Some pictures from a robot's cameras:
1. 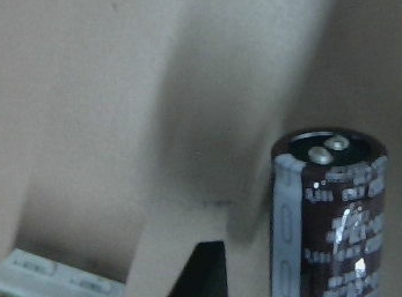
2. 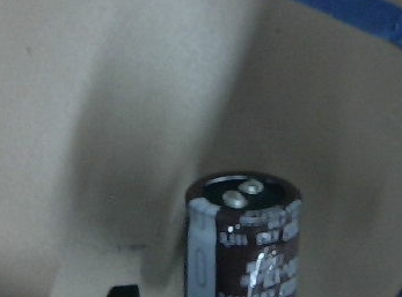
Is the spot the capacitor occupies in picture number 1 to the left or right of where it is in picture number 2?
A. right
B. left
A. right
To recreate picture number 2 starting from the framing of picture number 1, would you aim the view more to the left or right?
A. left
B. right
B. right
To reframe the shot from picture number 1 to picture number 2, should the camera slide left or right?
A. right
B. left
A. right
